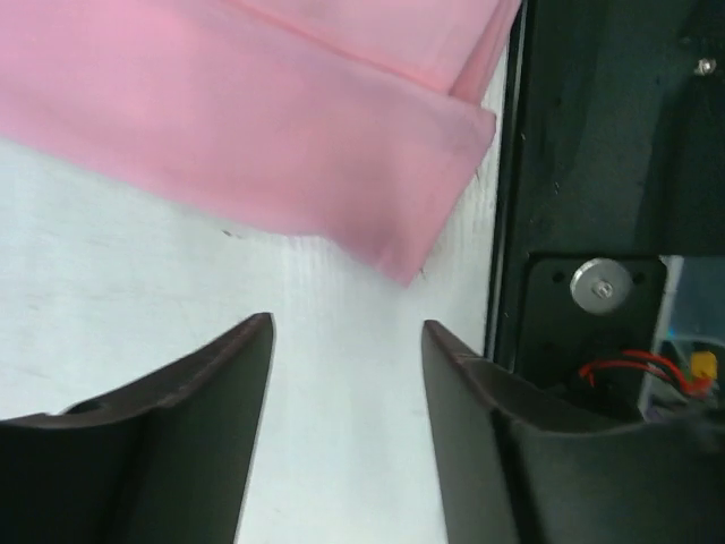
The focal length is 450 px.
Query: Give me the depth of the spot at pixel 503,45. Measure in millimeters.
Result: 201 millimeters
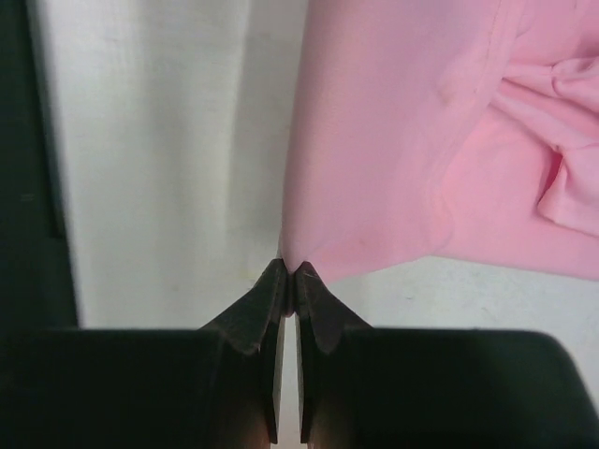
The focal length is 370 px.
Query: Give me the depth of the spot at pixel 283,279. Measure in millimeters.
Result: 123 millimeters
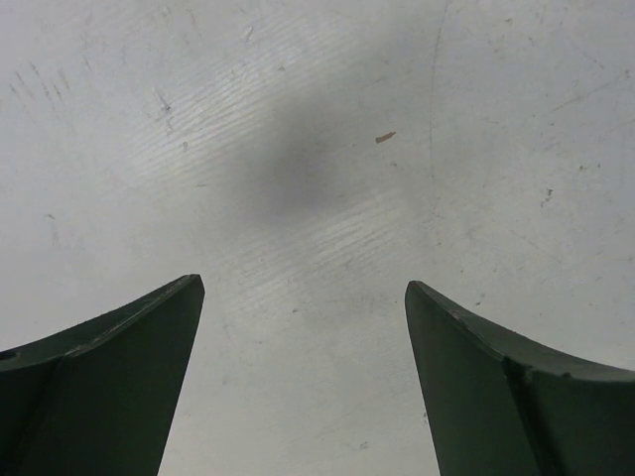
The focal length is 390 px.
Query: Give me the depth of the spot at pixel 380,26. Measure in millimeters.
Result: 208 millimeters
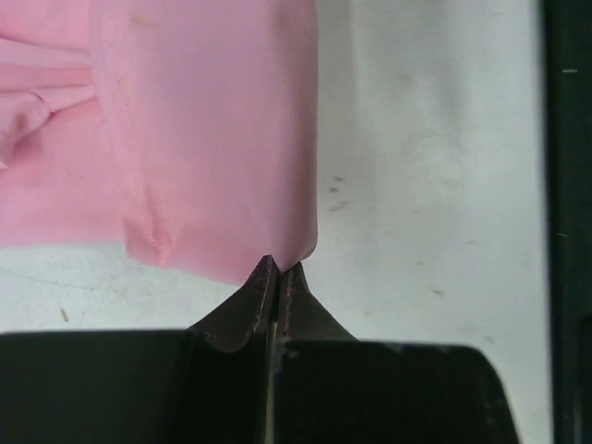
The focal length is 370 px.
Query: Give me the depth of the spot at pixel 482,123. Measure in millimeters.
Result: 202 millimeters
